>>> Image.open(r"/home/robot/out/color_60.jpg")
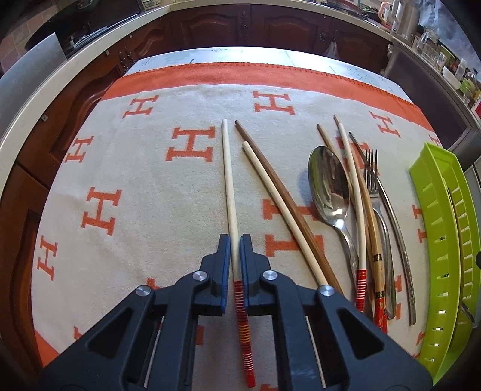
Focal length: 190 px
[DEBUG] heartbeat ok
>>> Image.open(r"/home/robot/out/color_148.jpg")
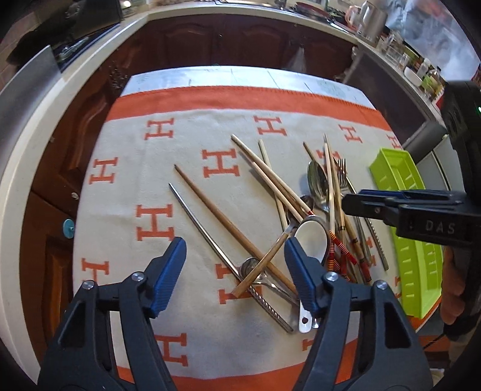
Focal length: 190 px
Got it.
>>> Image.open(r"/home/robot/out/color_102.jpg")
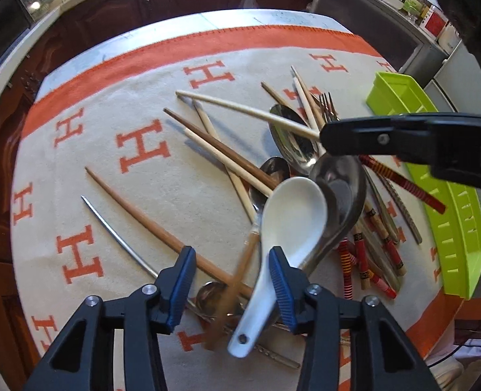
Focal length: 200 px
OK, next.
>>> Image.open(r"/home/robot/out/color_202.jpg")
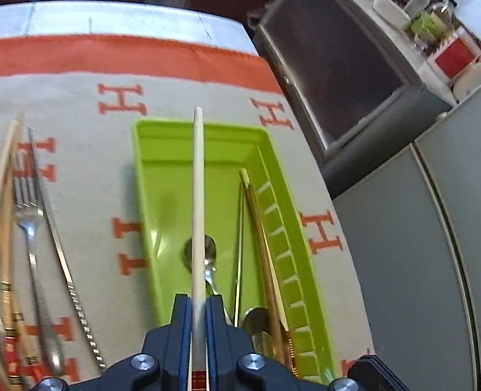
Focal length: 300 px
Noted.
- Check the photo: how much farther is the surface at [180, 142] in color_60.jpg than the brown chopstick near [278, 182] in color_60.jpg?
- roughly 2.6 cm
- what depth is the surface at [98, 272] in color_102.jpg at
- roughly 12.1 cm
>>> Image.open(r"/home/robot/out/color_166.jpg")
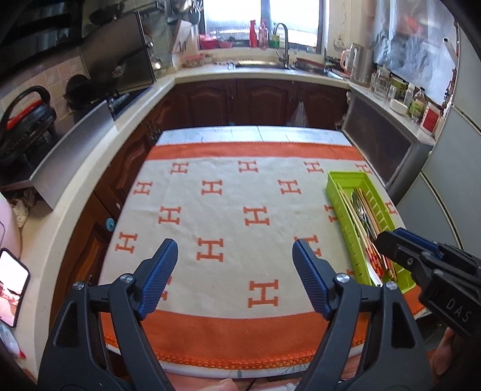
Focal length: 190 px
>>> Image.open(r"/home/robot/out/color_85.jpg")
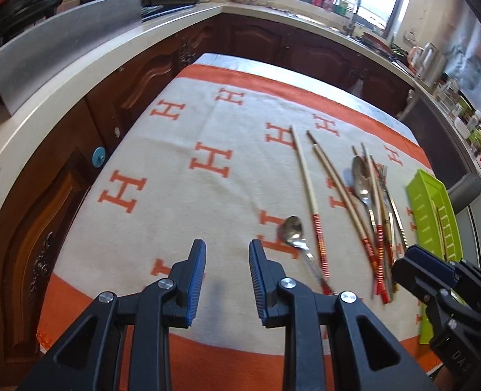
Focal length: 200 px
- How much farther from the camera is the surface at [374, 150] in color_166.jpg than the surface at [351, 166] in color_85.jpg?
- 48.4 cm
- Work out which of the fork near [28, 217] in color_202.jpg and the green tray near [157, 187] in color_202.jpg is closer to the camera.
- the fork
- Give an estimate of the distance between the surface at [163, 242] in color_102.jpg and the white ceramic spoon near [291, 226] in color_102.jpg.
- roughly 8.8 cm
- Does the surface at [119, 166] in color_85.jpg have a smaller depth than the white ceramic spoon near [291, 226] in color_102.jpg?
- nope
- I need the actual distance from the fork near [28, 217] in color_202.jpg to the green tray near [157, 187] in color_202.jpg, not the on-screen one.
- roughly 10.6 cm
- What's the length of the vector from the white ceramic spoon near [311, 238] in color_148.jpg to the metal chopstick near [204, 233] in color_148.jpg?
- roughly 11.9 cm
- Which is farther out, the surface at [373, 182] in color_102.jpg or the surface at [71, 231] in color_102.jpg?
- the surface at [373, 182] in color_102.jpg
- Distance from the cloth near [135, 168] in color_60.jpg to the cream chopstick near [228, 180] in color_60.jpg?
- roughly 9.3 cm
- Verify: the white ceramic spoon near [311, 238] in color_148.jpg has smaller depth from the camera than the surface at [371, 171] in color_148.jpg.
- yep
